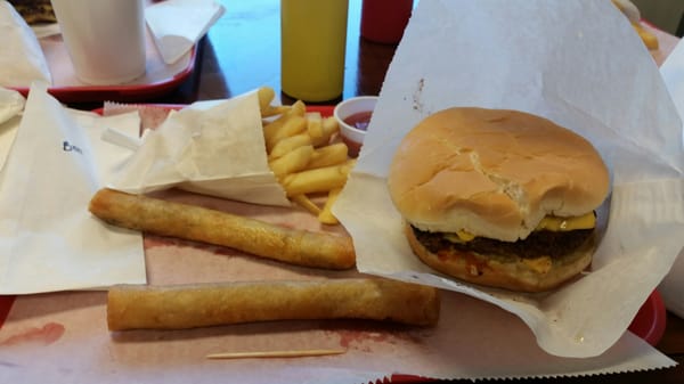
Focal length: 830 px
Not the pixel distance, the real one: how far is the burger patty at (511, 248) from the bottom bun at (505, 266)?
0.010 metres
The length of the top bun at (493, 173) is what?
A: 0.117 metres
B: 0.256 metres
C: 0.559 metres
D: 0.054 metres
A
